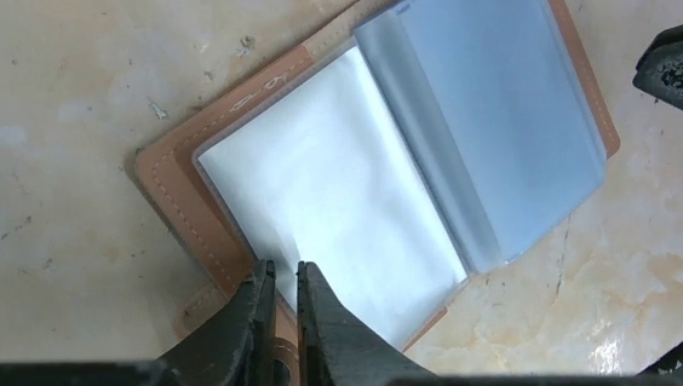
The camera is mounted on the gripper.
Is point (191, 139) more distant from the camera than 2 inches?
Yes

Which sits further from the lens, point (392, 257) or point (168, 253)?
Point (392, 257)

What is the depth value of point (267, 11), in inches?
Approx. 5.9 inches

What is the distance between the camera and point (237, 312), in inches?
Approx. 4.0 inches

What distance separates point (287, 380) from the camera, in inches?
Approx. 6.3 inches

